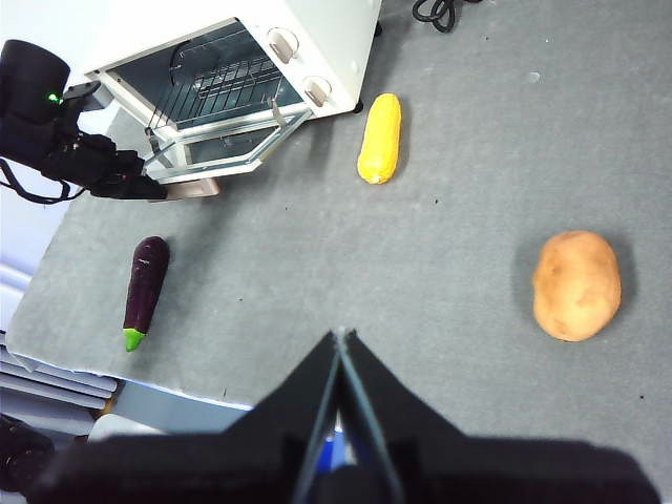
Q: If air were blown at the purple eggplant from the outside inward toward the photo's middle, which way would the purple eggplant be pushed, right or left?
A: right
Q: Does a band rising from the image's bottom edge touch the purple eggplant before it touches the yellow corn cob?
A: yes
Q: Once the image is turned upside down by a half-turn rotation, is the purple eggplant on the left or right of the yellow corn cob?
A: right
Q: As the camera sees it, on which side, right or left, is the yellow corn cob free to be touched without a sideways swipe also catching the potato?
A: left
